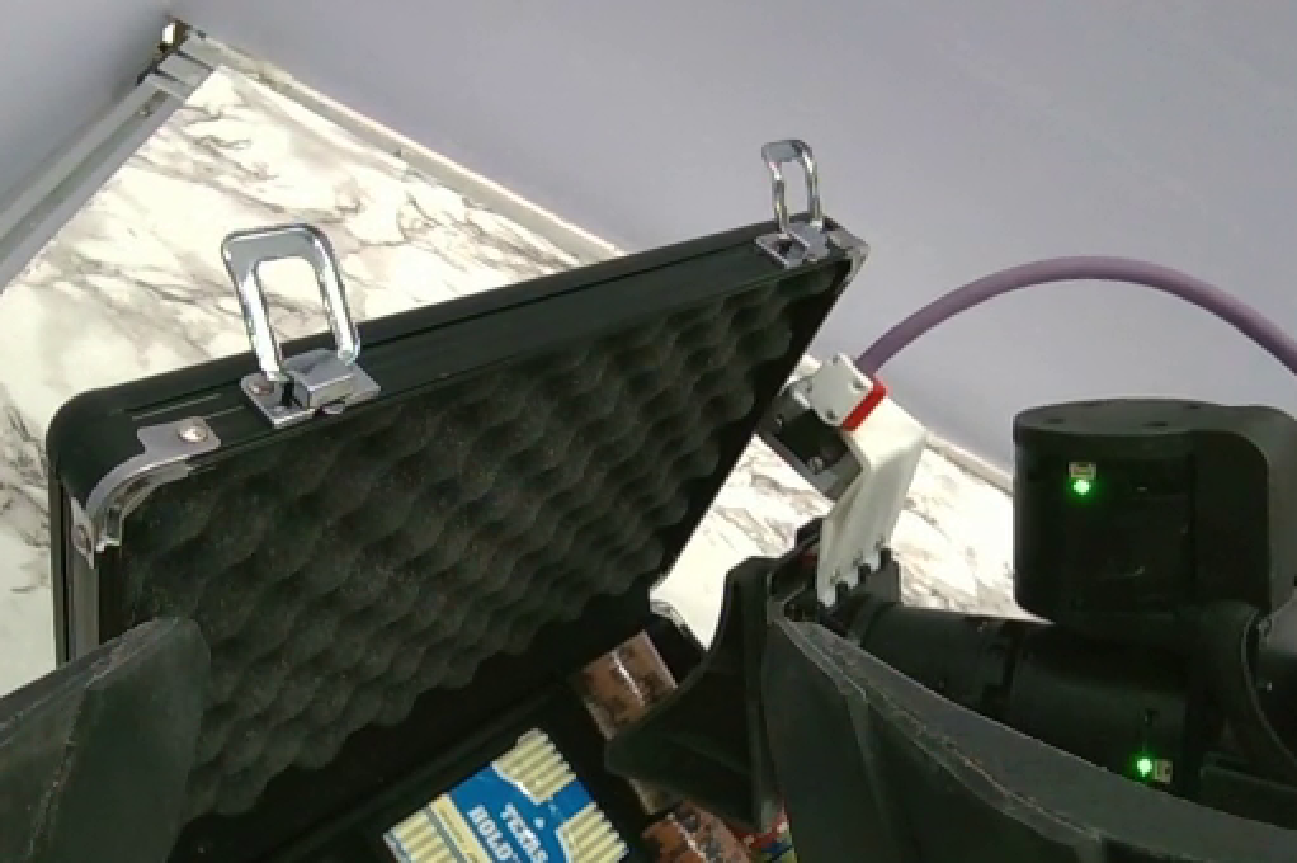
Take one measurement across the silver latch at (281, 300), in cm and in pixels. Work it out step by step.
Real span: about 3.9 cm
Opposite edges: (258, 230), (319, 413)
Span in the image = sqrt((319 - 258)^2 + (413 - 230)^2) = 193 px
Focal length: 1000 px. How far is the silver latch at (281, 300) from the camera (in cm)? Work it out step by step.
Distance = focal length * real span / span in the image = 1000 * 3.9 / 193 = 20.2 cm
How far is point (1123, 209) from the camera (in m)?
0.623
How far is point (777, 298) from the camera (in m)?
0.376
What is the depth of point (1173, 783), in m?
0.272
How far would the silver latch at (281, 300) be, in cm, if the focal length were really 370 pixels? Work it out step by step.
Distance = focal length * real span / span in the image = 370 * 3.9 / 193 = 7.5 cm
